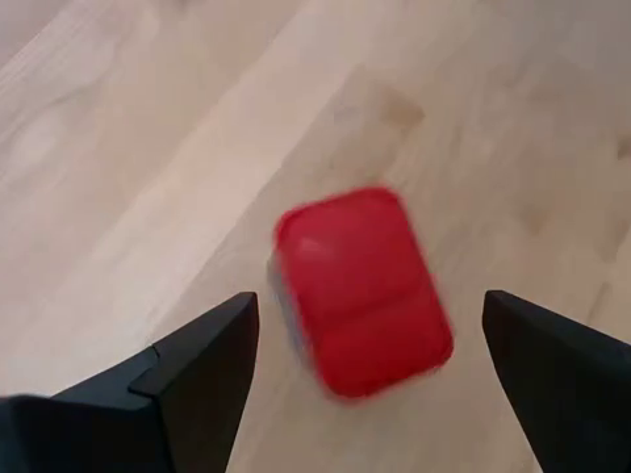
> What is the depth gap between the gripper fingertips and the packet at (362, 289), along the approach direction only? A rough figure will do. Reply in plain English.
The packet at (362, 289): 3 centimeters.
